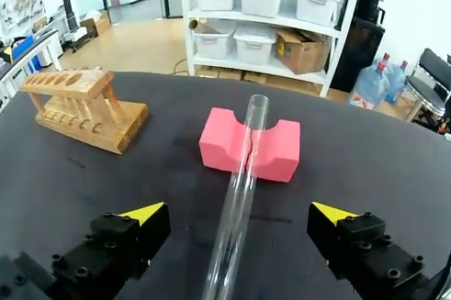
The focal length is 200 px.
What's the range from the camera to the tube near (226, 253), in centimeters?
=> It's 13.1 centimeters away.
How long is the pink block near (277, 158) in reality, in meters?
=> Probably 0.054 meters.
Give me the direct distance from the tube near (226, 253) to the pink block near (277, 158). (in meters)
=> Just about 0.086 meters.
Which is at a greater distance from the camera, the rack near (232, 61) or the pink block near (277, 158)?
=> The more distant is the rack.
